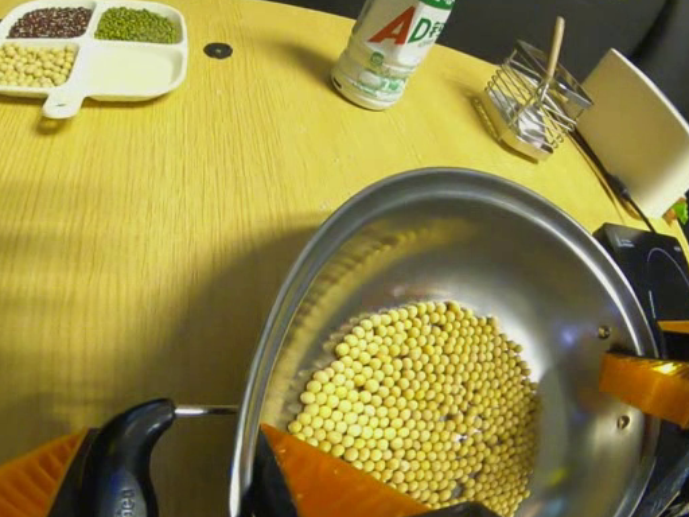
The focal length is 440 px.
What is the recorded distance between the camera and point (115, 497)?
82mm

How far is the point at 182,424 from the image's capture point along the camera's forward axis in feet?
0.524

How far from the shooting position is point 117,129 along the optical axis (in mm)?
227

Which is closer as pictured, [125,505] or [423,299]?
[125,505]

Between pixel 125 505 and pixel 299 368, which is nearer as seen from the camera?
pixel 125 505

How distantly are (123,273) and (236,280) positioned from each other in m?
0.056

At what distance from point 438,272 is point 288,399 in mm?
117

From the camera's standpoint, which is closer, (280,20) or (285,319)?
(285,319)

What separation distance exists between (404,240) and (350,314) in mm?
49

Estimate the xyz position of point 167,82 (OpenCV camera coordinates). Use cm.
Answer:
(-11.0, -13.5, 24.9)

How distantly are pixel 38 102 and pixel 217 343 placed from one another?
8.31 inches

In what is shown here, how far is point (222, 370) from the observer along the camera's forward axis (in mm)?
182

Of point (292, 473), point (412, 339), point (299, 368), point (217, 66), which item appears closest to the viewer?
point (292, 473)

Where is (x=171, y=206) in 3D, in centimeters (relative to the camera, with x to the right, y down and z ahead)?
(-9.2, -3.2, 21.5)

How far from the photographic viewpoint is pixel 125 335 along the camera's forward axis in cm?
16.8

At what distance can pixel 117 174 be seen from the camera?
0.688 ft

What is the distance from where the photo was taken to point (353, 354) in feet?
0.708

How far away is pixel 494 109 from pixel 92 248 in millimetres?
430

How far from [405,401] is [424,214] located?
0.346 feet

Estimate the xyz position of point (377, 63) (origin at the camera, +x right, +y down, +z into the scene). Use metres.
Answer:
(0.039, -0.171, 0.317)

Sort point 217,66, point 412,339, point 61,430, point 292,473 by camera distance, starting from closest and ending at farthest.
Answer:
point 292,473 < point 61,430 < point 412,339 < point 217,66

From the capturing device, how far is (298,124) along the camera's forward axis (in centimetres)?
30.2

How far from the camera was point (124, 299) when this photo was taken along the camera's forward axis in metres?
0.176
